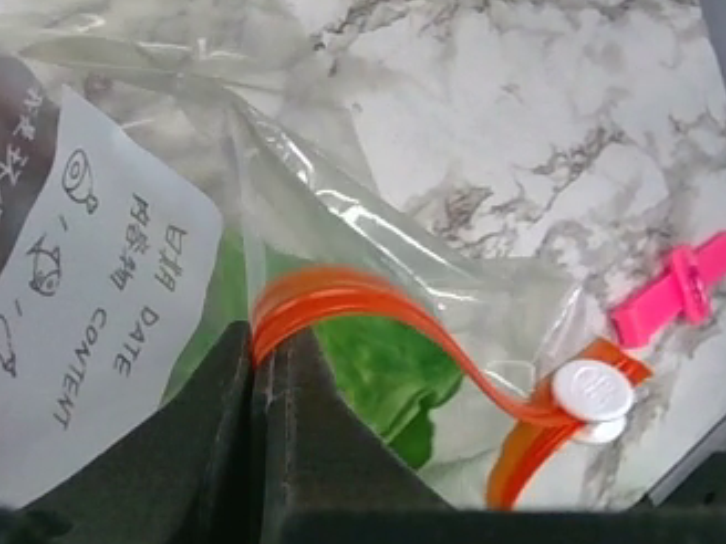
1. how far between pixel (476, 67) and pixel (173, 416)
I need it in inches. No need to be exact.
18
2. Which of pixel (476, 67) and pixel (330, 377) is the camera farther from?
pixel (476, 67)
3. Report the depth value at pixel (151, 480). I need it in inches. No need to be exact.
3
4. From this vantage point, how far off is pixel (173, 416), in inches? No need to be exact.
4
5. Pixel (162, 534) and pixel (603, 323): which of them is farther from the lens?
pixel (603, 323)
6. From the camera, how far is pixel (665, 357), in inches? No need to be exact.
25
